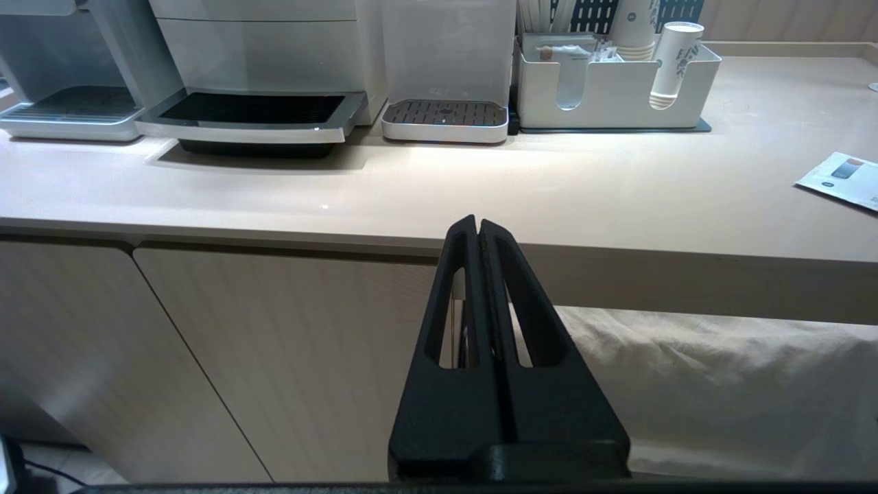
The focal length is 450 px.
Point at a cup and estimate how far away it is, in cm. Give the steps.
Location: (678, 49)
Edge pixels: (655, 53), (689, 62)
Size in the image = √((689 - 655)² + (62 - 53)²) = 35 px
Actual size ≈ 4.9 cm
Distance = focal length × actual size / size in the image = 450 × 4.9 / 35 = 63.0 cm
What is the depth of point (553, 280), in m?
0.52
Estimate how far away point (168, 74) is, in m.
0.72
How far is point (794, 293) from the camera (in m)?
0.50
